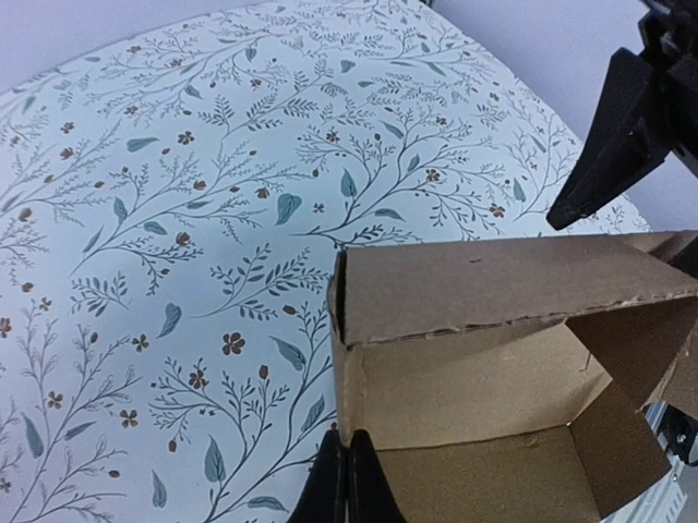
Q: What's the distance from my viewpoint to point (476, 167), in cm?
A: 37.9 cm
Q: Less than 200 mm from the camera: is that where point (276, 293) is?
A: no
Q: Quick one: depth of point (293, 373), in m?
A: 0.247 m
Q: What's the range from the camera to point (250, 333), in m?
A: 0.253 m
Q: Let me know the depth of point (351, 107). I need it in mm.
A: 379 mm
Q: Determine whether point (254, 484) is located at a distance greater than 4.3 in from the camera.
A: yes
